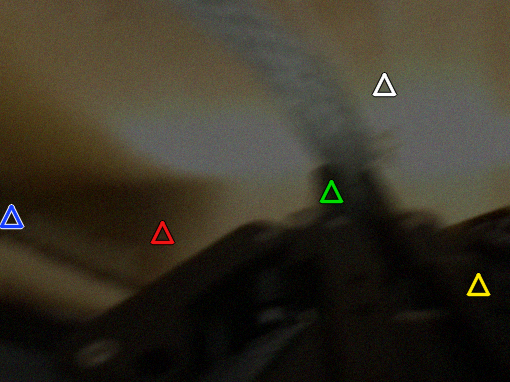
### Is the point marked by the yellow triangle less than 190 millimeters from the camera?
Yes.

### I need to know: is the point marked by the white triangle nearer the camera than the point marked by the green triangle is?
No.

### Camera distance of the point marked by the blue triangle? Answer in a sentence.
The range from the camera to the point marked by the blue triangle is 237 millimeters.

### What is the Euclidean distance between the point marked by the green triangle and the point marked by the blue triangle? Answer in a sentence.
A straight line from the point marked by the green triangle to the point marked by the blue triangle would be 168 millimeters long.

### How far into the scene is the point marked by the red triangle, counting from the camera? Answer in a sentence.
By my estimate, the point marked by the red triangle is 257 millimeters from the camera.

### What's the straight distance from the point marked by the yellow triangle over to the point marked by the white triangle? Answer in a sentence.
The segment joining the point marked by the yellow triangle and the point marked by the white triangle has a length of 154 millimeters.

